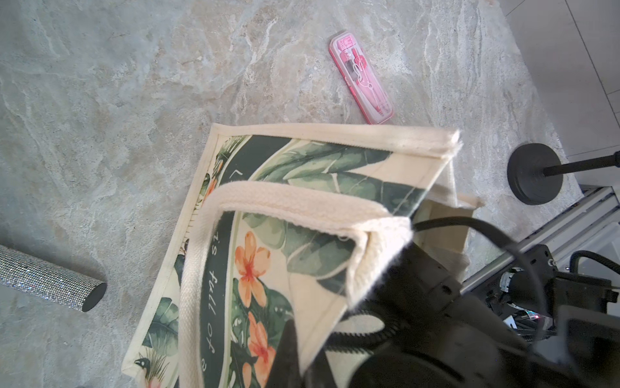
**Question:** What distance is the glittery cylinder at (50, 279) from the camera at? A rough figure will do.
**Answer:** ~0.27 m

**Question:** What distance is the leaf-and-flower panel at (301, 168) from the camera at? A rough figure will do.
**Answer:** ~0.14 m

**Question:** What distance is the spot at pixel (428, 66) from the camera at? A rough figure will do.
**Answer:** ~0.41 m

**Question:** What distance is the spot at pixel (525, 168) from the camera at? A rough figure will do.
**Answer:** ~0.43 m

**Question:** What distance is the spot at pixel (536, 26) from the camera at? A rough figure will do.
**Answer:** ~0.47 m

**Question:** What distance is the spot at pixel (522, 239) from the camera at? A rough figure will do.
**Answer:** ~0.44 m

